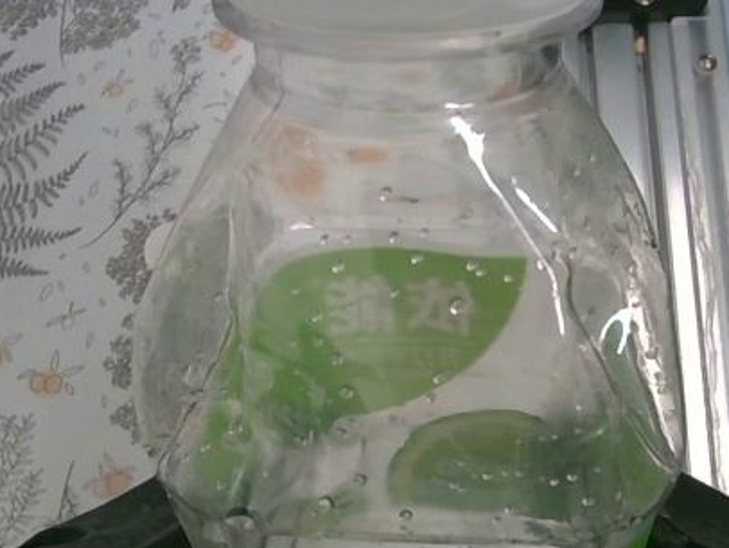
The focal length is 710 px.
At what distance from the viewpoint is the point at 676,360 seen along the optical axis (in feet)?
1.06

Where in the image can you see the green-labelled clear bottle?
(415, 353)

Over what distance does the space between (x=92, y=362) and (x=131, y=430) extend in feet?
0.13

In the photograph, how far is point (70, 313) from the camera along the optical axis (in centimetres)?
36.9

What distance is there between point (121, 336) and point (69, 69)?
0.525ft

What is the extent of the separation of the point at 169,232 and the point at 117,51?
0.380ft

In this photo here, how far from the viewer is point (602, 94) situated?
0.37m

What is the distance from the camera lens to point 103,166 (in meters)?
0.39

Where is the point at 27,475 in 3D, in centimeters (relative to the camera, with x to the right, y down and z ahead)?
(-16.2, 9.7, 34.6)

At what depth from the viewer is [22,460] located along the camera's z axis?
34.9cm

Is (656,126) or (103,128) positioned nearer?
(656,126)

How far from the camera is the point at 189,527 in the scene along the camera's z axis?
7.7cm

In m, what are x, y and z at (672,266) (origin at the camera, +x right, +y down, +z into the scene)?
(0.148, -0.004, 0.326)

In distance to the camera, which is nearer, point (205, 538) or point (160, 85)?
point (205, 538)

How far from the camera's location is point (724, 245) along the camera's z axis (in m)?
0.34

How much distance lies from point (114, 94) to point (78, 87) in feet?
0.07

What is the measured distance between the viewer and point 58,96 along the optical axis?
1.342 feet

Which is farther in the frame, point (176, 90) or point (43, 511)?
point (176, 90)
